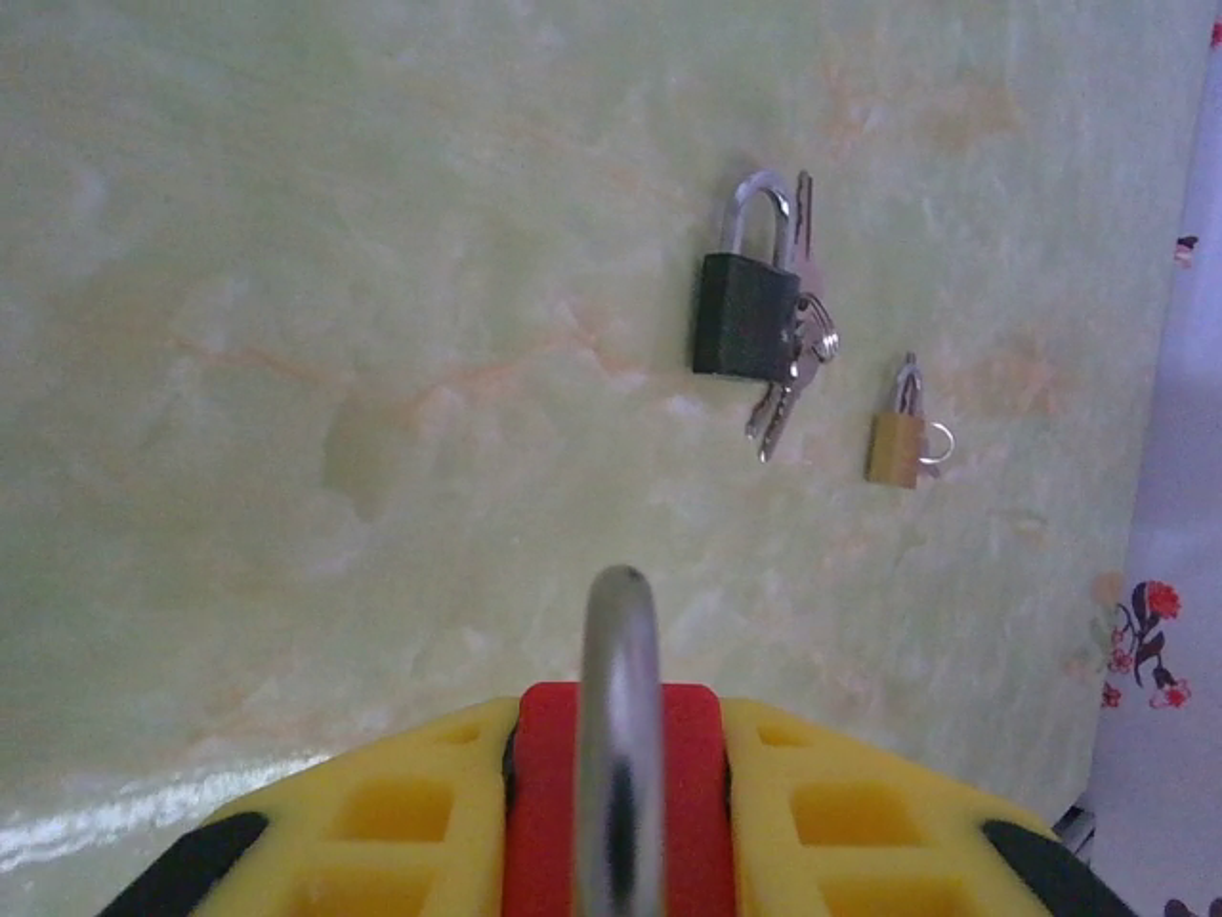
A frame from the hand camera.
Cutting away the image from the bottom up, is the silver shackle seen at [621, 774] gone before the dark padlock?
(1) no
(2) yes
2
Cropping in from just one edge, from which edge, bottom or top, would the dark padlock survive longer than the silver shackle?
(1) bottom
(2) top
1
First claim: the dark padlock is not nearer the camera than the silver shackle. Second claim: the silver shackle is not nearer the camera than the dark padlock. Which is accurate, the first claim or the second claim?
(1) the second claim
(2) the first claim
2
